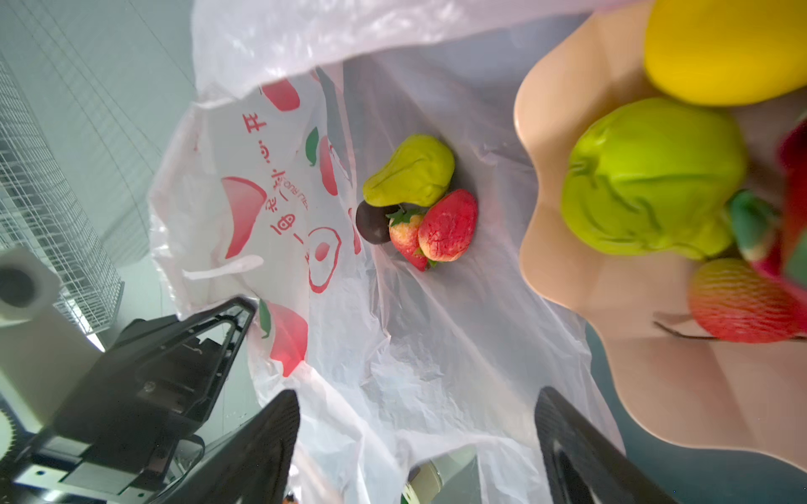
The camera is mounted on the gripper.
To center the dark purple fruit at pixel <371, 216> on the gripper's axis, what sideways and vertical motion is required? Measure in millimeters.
It's 47 millimeters left and 36 millimeters down in the gripper's frame.
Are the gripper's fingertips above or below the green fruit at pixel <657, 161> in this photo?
The gripper's fingertips appear below the green fruit at pixel <657, 161> in the photo.
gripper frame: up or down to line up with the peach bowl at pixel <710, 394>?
To aim directly at the peach bowl at pixel <710, 394>, the end effector must shift, in its own frame, down.
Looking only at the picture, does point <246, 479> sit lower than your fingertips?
Yes.
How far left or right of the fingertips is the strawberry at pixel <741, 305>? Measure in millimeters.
Looks like 147 millimeters right.
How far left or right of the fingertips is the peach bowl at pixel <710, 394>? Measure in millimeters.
Looks like 156 millimeters right.
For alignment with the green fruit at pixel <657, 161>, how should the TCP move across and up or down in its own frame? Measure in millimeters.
Aligning the claw with the green fruit at pixel <657, 161> in the gripper's frame takes 98 millimeters right and 65 millimeters up.
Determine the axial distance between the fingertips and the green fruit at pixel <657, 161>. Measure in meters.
0.051 meters forward.
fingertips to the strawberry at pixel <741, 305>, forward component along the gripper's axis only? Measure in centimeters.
I'd say 3.8 centimeters.
